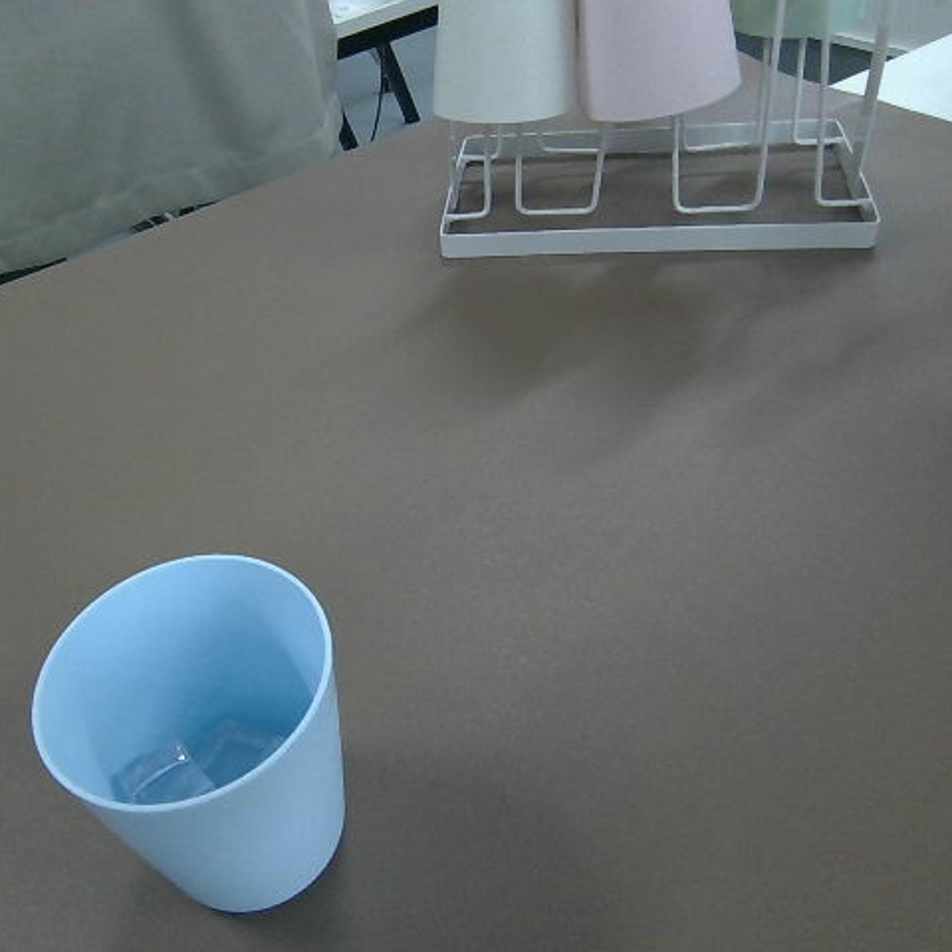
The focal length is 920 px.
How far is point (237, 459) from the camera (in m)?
0.42
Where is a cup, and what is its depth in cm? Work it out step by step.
Position in the image: (185, 695)
Edges: (94, 603), (340, 831)
Apparent span = sqrt((340 - 94)**2 + (831 - 603)**2) = 335 px
True span ~ 9.7 cm
Distance from the camera = focal length * true span / apparent span = 920 * 9.7 / 335 = 26.6 cm
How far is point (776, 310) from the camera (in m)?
0.45
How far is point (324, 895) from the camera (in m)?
0.27
